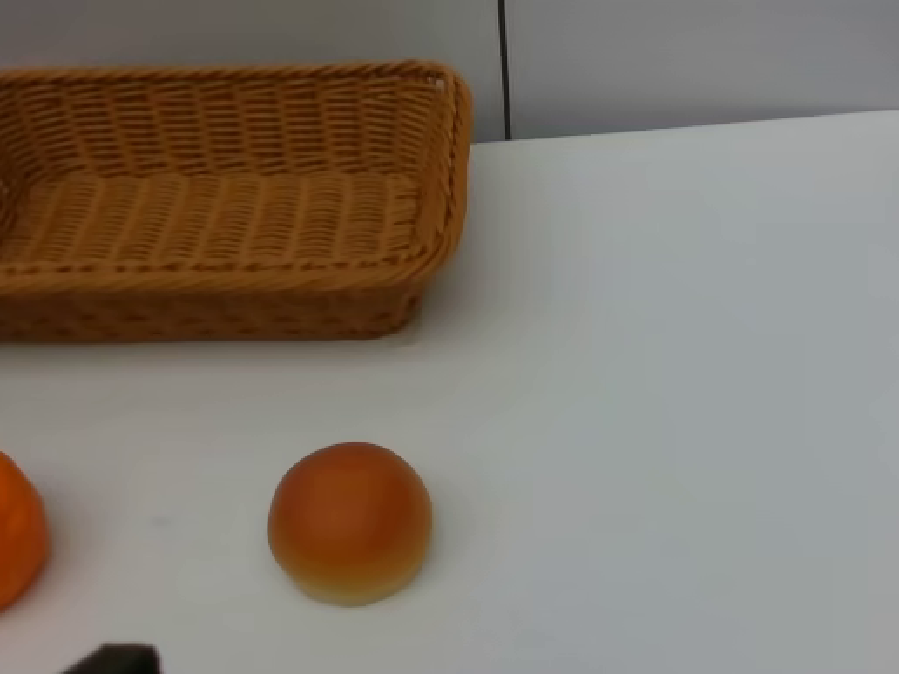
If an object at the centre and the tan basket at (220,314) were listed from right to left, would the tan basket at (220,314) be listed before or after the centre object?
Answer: after
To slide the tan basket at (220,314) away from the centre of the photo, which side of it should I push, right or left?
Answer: right
